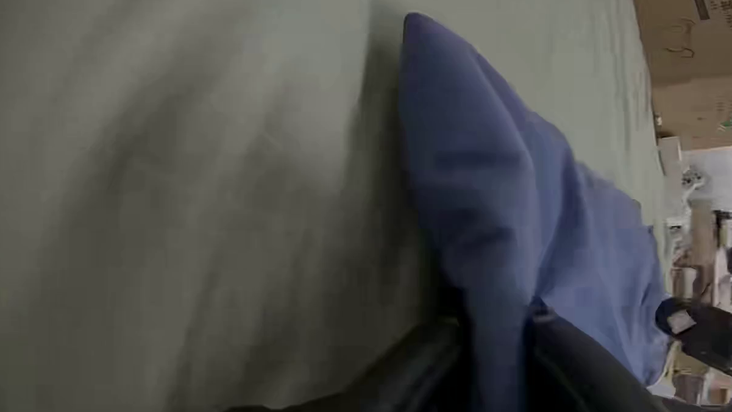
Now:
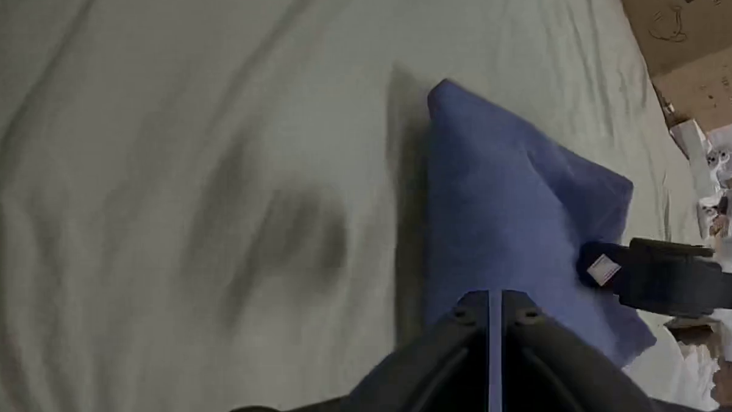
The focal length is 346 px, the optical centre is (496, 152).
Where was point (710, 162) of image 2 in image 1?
[685, 183]
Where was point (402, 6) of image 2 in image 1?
out of view
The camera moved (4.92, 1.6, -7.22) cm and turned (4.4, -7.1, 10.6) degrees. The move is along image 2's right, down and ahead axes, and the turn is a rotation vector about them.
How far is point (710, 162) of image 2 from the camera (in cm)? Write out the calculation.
Same point in image 1: (685, 183)
Lens distortion: too large to triangulate
Depth ≈ 102.5 cm
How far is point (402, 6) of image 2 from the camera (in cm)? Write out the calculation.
Same point in image 1: out of view, so can't triangulate
Depth ≈ 21.5 cm
